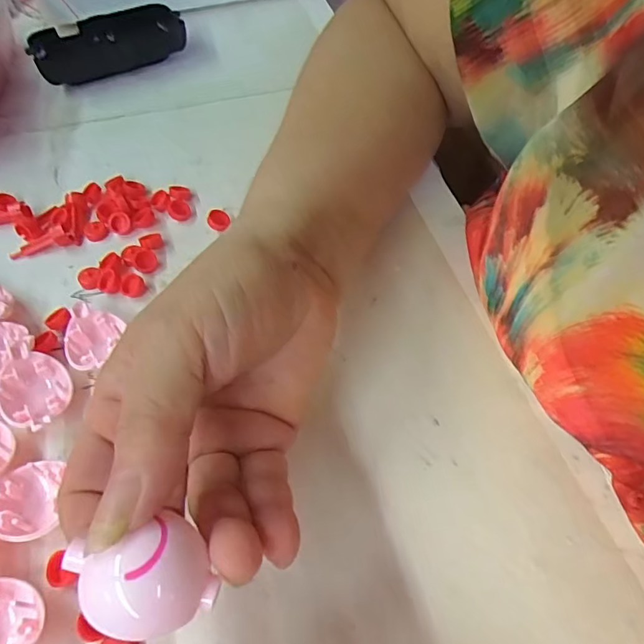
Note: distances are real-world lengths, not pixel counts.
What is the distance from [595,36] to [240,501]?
0.704 feet

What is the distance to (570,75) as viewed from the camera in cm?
20.2

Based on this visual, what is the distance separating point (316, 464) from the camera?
0.204 meters

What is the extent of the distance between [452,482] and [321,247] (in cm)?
11.0

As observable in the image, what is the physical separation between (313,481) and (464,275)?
0.533 ft

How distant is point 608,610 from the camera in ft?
0.579

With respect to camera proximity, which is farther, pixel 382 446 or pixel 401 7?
pixel 401 7

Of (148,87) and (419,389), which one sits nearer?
(419,389)

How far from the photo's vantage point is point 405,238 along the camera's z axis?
10.85 inches

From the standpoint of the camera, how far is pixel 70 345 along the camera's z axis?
0.229 meters

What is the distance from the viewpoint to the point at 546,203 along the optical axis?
197 millimetres

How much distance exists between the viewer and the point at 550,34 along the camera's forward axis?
19.7cm

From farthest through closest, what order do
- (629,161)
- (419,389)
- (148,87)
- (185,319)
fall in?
(148,87), (419,389), (629,161), (185,319)

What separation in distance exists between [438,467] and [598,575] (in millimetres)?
68

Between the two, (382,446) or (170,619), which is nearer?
(170,619)

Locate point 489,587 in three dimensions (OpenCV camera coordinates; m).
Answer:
(0.061, 0.097, 0.180)

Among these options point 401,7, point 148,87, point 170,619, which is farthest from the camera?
point 148,87

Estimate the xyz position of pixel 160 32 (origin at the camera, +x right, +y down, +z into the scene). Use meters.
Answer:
(-0.129, -0.231, 0.393)

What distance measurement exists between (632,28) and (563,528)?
184 millimetres

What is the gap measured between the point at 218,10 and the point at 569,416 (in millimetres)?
446

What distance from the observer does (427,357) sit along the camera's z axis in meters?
0.242

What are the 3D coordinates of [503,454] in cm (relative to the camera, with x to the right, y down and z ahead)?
(7.7, 5.6, 21.0)

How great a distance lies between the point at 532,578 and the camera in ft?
0.597
